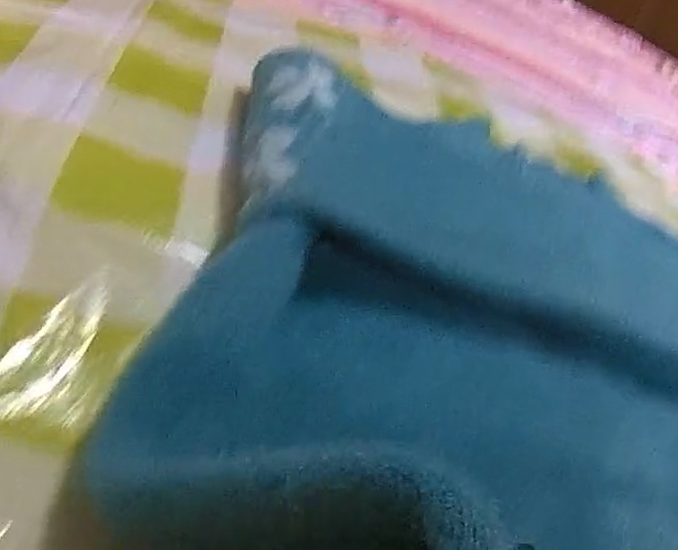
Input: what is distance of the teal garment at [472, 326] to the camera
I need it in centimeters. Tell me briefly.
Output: It's 34 centimeters away.
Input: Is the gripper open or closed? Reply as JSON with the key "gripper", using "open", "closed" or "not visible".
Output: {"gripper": "not visible"}
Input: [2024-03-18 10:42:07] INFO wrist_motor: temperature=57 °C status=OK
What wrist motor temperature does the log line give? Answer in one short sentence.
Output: The log gives a wrist motor temperature of 57 °C.
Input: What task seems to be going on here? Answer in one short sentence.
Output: It looks like a piece of cloth is being handled or folded, though the photo alone doesn't make this certain.
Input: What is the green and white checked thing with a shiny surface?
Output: A shiny checked table covering
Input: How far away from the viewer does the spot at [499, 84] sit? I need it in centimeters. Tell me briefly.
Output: 70 centimeters, roughly.
